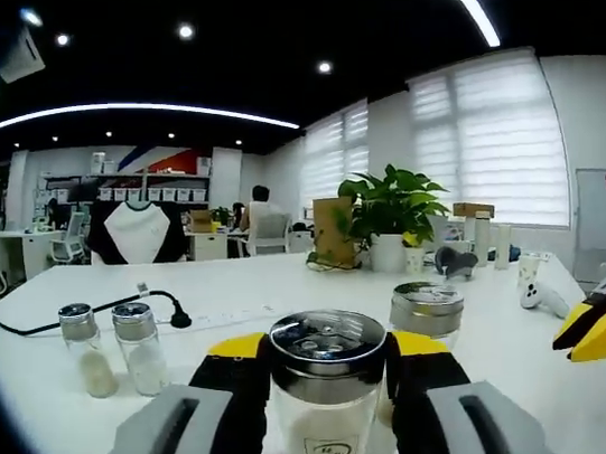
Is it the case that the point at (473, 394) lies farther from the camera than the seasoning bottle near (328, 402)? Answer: no
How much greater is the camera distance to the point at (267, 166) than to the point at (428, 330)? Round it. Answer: approximately 560 centimetres
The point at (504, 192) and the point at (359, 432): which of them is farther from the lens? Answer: the point at (504, 192)
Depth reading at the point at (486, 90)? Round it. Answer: approximately 151 centimetres
